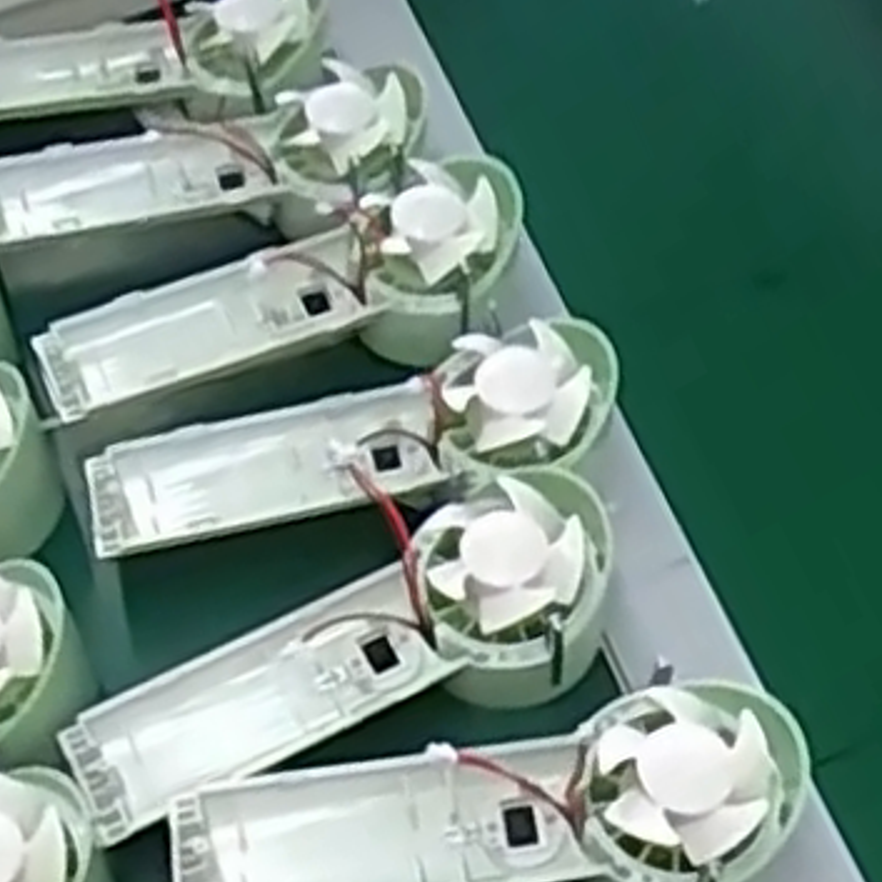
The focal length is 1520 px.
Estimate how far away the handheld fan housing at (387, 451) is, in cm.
51.0
